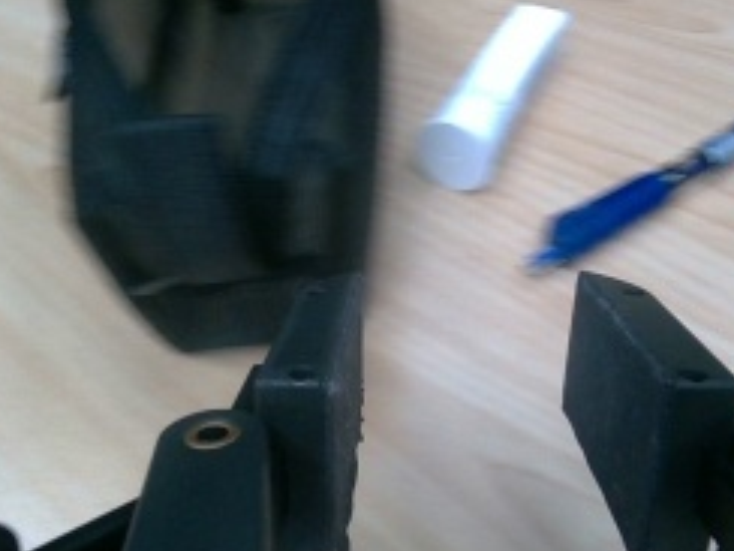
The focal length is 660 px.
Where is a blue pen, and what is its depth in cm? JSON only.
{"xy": [588, 224], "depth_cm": 19.7}
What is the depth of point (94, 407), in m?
0.173
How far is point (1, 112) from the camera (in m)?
0.253
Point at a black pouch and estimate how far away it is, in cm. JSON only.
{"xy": [224, 49], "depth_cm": 27.4}
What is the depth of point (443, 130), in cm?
20.4
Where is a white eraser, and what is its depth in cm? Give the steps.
Pixel: (467, 130)
Edge pixels: (465, 79), (521, 107)
Span in the image = √((521 - 465)² + (107 - 79)²) = 63 px
True span ≈ 2.1 cm
Depth = focal length · true span / span in the image = 660 · 2.1 / 63 = 22.0 cm
